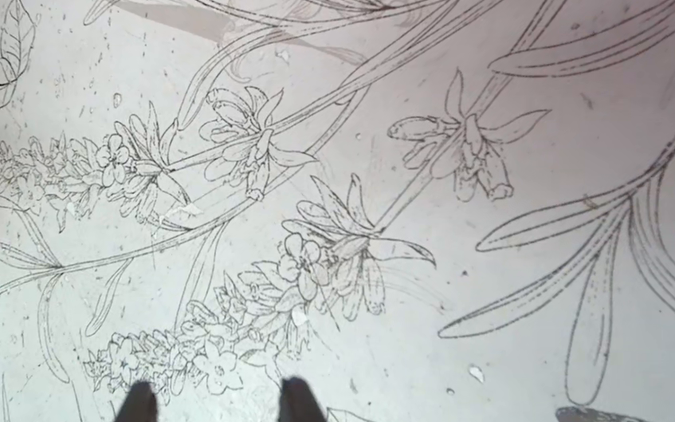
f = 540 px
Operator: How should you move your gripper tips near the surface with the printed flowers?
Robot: Gently, without scraping the surface.
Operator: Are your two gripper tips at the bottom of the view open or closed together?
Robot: They are open, with a gap between them.
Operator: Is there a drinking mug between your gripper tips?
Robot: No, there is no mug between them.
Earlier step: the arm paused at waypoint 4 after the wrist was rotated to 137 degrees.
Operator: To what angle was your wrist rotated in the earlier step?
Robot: Your wrist was rotated to 137 degrees.
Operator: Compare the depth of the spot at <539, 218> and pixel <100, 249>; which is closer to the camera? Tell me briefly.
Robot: The closer one is the spot at <539, 218>.
